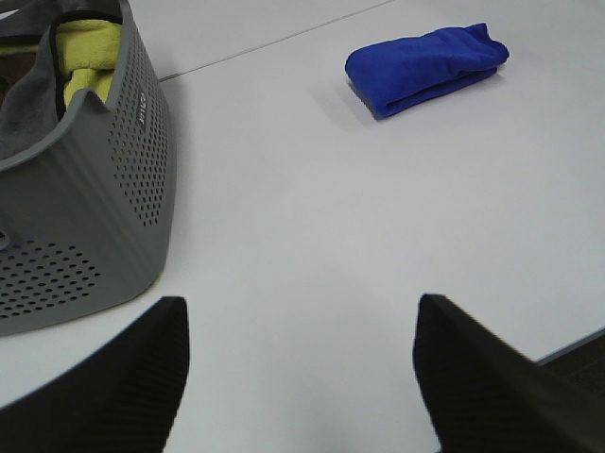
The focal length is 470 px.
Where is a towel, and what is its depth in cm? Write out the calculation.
Pixel: (427, 69)
Opposite edges: (417, 37), (440, 96)
Span in pixels = sqrt((440 - 417)**2 + (96 - 37)**2) = 63 px
Real span ~ 7.9 cm
Distance = focal length * real span / span in pixels = 470 * 7.9 / 63 = 58.9 cm
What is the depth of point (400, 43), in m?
0.571
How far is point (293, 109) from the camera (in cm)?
60.4
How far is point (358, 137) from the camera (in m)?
0.550
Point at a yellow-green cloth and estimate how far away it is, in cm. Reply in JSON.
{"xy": [86, 52], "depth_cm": 49.4}
